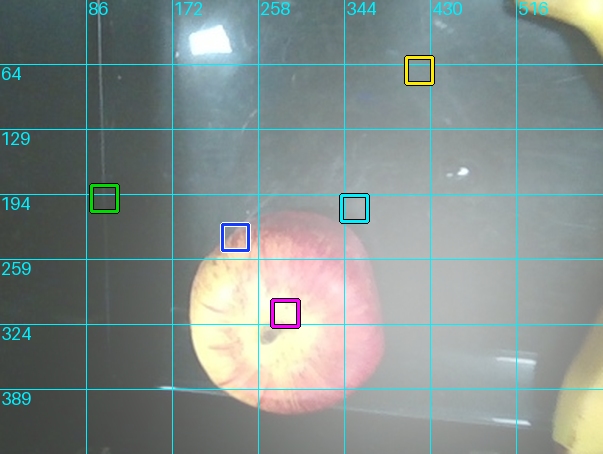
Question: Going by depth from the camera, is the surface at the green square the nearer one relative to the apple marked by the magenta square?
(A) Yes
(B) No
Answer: B

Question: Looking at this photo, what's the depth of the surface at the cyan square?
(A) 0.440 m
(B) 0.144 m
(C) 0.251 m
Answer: C

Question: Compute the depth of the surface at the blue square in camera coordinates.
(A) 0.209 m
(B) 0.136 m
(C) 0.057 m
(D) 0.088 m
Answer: A

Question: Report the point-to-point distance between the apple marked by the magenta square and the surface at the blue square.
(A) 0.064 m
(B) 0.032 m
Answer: B

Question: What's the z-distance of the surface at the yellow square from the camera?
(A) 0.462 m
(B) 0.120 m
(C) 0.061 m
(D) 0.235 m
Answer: D

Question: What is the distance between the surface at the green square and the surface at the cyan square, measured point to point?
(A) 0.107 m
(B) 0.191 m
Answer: A

